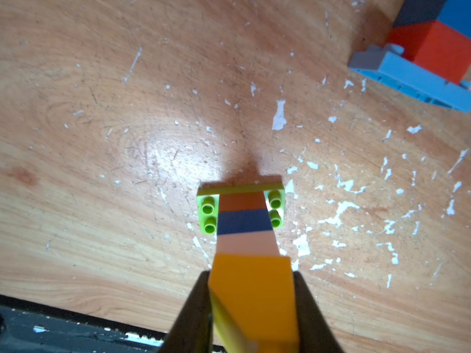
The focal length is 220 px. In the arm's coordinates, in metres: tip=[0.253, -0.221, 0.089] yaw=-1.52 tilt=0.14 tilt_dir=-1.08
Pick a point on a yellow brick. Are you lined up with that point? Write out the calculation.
Yellow brick: pixel (253, 299)
Where the gripper would land: (241, 230)
Gap right in the picture ≈ -0.001 m
Gap up in the picture ≈ 0.015 m, after correcting for the viewing angle (in raw pixels, the point is below the landing spot)
Picture right, in the arm's axes = (cos(yaw), sin(yaw)) = (cos(-1.52), sin(-1.52)) = (0.051, -0.999)
Picture up, in the arm's axes = (-sin(yaw), cos(yaw)) = (0.999, 0.051)
Move = gap right × picture right + gap up × picture up = -0.001 × (0.051, -0.999) + 0.015 × (0.999, 0.051) = (0.015, 0.002) m
Target = tip + move = (0.253, -0.221) + (0.015, 0.002) = (0.268, -0.219) m
Length of the move = √(0.015² + 0.002²) = 0.015 m
Lined up (within 0.02 m)? 0.015 < 0.02, so yes
